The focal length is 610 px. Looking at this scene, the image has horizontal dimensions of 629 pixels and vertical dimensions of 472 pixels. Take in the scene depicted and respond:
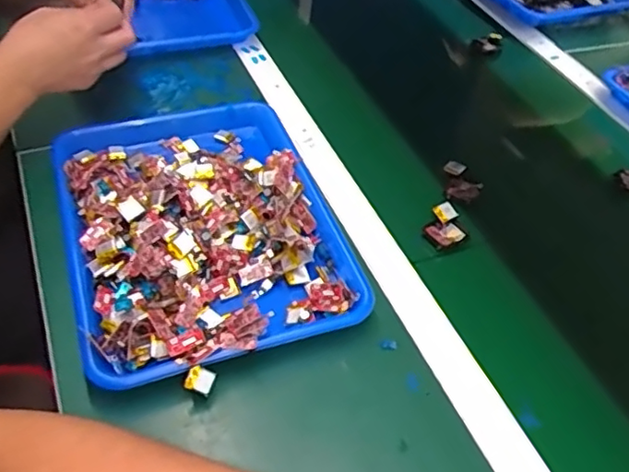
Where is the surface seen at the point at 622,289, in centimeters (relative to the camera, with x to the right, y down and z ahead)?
(36.0, 6.3, 71.4)

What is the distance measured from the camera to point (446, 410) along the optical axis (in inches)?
19.90

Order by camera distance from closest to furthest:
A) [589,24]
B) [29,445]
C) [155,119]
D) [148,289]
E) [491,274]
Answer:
[29,445] < [148,289] < [491,274] < [155,119] < [589,24]

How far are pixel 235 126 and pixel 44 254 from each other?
0.267 m

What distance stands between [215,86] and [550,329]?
50.3 centimetres

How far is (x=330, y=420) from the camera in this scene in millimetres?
494

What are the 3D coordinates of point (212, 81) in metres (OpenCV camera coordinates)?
(-0.134, -0.203, 0.801)

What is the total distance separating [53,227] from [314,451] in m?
0.404

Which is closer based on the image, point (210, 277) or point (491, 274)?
point (210, 277)

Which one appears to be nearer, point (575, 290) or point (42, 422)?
point (42, 422)

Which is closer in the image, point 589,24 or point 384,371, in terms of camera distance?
point 384,371

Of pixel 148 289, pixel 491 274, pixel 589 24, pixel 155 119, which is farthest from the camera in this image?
pixel 589 24

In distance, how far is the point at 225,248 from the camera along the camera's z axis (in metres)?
0.558

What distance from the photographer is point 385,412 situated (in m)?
0.501

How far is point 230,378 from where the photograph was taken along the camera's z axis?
495 millimetres

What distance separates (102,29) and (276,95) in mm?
227

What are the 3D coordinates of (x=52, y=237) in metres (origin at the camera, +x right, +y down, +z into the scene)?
(-0.299, 0.002, 0.696)

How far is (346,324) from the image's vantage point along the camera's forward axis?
522 millimetres

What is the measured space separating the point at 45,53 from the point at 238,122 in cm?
21.4

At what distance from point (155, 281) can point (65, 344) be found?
10.49 inches

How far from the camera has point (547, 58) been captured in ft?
2.880

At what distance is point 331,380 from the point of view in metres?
0.510

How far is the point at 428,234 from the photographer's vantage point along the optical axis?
24.44 inches
